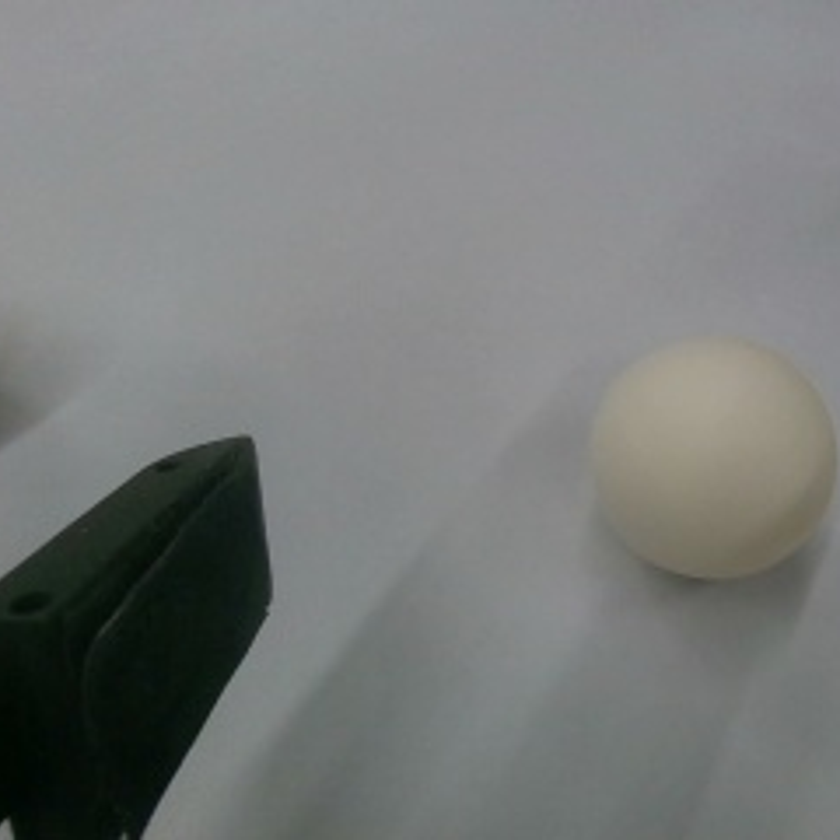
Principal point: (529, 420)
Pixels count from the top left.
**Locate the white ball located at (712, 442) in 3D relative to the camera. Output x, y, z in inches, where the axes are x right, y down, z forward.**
(1.1, 0.1, 4.4)

